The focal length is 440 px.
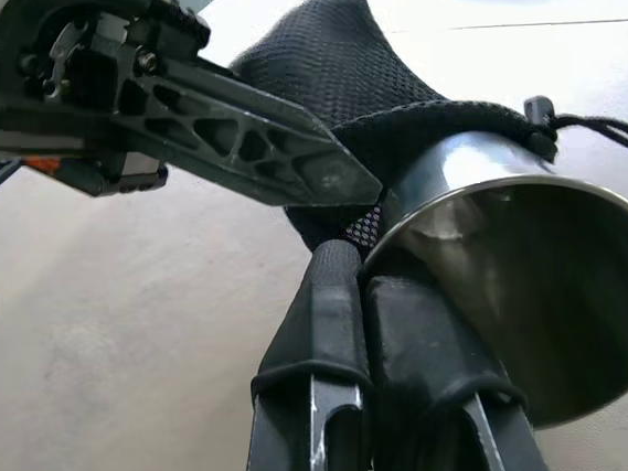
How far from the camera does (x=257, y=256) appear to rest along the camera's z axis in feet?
0.770

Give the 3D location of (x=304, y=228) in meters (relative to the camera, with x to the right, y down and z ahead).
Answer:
(-0.003, -0.002, 0.137)

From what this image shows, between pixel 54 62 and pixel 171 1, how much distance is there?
0.107ft

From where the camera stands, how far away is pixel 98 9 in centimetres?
10.7

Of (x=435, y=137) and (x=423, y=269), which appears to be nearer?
(x=423, y=269)

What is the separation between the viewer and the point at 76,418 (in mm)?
218

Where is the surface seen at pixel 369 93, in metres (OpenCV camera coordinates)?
(0.017, -0.043, 0.135)

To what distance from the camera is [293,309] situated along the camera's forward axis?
6.8cm

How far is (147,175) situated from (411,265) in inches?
3.42

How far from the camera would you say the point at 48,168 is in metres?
0.121

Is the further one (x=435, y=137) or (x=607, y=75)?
(x=607, y=75)

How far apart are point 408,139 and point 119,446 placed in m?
0.182

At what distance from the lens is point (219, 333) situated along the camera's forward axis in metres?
0.212

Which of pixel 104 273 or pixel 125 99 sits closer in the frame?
pixel 125 99

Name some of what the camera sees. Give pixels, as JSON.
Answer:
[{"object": "metal cup", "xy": [519, 292]}]

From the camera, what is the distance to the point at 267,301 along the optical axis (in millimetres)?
211

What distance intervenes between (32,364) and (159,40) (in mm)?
242

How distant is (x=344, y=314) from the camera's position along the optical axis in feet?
0.207
